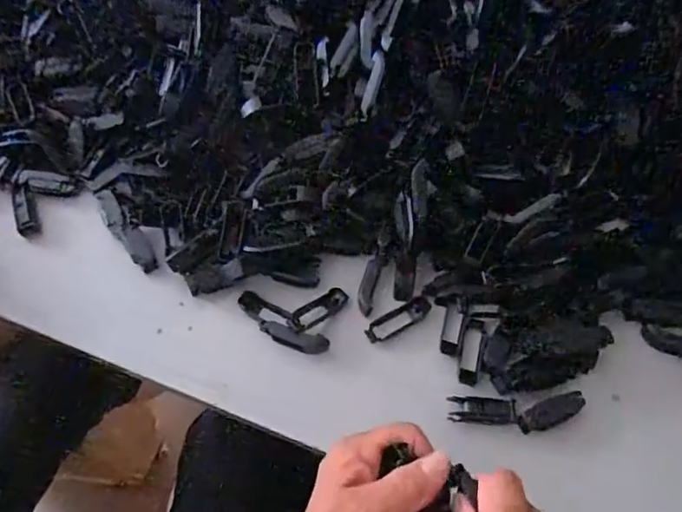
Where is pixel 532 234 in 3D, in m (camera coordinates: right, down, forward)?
(0.153, -0.017, 0.437)

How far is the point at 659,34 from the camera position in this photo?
0.409 meters

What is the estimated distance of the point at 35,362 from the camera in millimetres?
613

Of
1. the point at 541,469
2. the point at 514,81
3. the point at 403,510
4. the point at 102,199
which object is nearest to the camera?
the point at 403,510

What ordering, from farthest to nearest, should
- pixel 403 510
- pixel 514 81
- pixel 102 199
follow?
1. pixel 102 199
2. pixel 514 81
3. pixel 403 510

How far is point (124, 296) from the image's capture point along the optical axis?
1.473 ft

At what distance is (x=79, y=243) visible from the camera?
1.556ft

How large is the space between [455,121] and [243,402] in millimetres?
272

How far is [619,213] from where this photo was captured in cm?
43.3

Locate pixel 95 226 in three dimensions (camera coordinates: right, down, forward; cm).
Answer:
(-21.6, -2.6, 48.0)

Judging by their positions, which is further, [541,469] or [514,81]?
[514,81]

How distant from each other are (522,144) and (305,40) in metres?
0.194

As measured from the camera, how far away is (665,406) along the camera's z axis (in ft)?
1.323

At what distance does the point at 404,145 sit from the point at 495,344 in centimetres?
16.9

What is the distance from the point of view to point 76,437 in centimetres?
64.6

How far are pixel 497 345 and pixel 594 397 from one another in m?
0.081

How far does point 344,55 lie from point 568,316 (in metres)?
0.267

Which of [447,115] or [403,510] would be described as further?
[447,115]

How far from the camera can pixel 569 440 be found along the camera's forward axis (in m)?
0.396

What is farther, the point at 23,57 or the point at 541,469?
the point at 23,57

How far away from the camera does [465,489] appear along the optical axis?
0.290 metres

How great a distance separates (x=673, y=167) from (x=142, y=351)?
0.438 metres

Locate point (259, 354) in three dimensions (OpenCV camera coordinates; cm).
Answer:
(-6.3, 7.6, 42.4)
